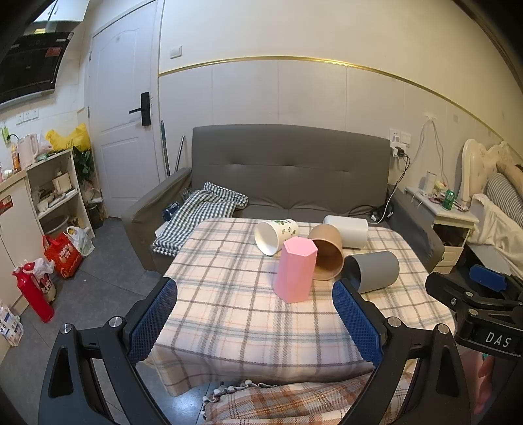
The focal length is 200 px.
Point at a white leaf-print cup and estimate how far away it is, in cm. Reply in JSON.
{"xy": [276, 235], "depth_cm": 39.1}
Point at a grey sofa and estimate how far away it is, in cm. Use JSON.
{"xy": [288, 170], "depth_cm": 103.5}
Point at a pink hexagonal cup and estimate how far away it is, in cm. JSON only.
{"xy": [296, 270], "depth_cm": 28.3}
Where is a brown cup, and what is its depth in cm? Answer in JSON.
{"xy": [327, 257], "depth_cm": 39.1}
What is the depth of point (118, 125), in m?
1.188
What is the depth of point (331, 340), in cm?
24.1
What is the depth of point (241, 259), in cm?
41.1
